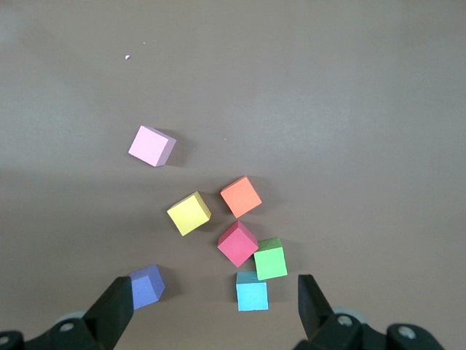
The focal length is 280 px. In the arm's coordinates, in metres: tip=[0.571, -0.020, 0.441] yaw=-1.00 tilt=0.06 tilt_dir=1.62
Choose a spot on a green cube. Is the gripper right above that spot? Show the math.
Green cube: at (269, 257)
Going straight down, the gripper lands at: (238, 190)
Gap right in the picture ≈ 0.061 m
Gap up in the picture ≈ -0.135 m
Picture right, in the arm's axes = (cos(yaw), sin(yaw)) = (cos(-1.00), sin(-1.00)) = (0.540, -0.841)
Picture up, in the arm's axes = (-sin(yaw), cos(yaw)) = (0.841, 0.540)
Move = gap right · picture right + gap up · picture up = 0.061 · (0.540, -0.841) + (-0.135) · (0.841, 0.540) = (-0.081, -0.124) m
New position = tip + move = (0.571, -0.020) + (-0.081, -0.124) = (0.490, -0.144) m
Distance to move = √((-0.081)² + (-0.124)²) = 0.148 m
Lined up (within 0.02 m)? 0.148 ≥ 0.02, so no
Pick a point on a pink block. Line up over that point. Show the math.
Pink block: at (153, 146)
Going straight down, the gripper lands at: (238, 190)
Gap right in the picture ≈ -0.163 m
Gap up in the picture ≈ 0.087 m
Picture right, in the arm's axes = (cos(yaw), sin(yaw)) = (cos(-1.00), sin(-1.00)) = (0.540, -0.841)
Picture up, in the arm's axes = (-sin(yaw), cos(yaw)) = (0.841, 0.540)
Move = gap right · picture right + gap up · picture up = -0.163 · (0.540, -0.841) + 0.087 · (0.841, 0.540) = (-0.015, 0.184) m
New position = tip + move = (0.571, -0.020) + (-0.015, 0.184) = (0.556, 0.164) m
Distance to move = √((-0.015)² + 0.184²) = 0.185 m
Lined up to begin with (within 0.02 m)? 0.185 ≥ 0.02, so no
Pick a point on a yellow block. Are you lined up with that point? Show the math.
Yellow block: at (190, 213)
Going straight down, the gripper lands at: (238, 190)
Gap right in the picture ≈ -0.096 m
Gap up in the picture ≈ -0.045 m
Picture right, in the arm's axes = (cos(yaw), sin(yaw)) = (cos(-1.00), sin(-1.00)) = (0.540, -0.841)
Picture up, in the arm's axes = (-sin(yaw), cos(yaw)) = (0.841, 0.540)
Move = gap right · picture right + gap up · picture up = -0.096 · (0.540, -0.841) + (-0.045) · (0.841, 0.540) = (-0.090, 0.056) m
New position = tip + move = (0.571, -0.020) + (-0.090, 0.056) = (0.481, 0.036) m
Distance to move = √((-0.090)² + 0.056²) = 0.106 m
Lined up (within 0.02 m)? 0.106 ≥ 0.02, so no
